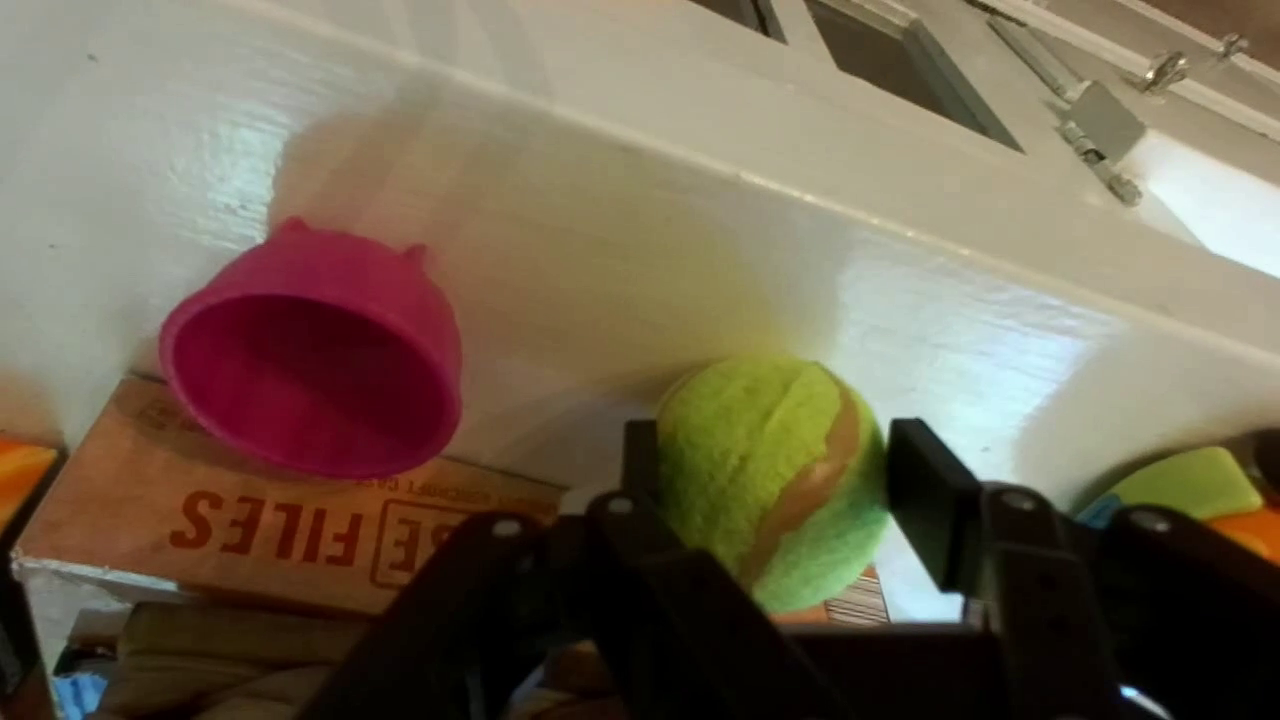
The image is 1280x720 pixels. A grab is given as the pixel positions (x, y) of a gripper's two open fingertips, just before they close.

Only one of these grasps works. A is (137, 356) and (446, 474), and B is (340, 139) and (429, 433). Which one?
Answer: B

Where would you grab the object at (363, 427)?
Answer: [[154, 240], [512, 374]]

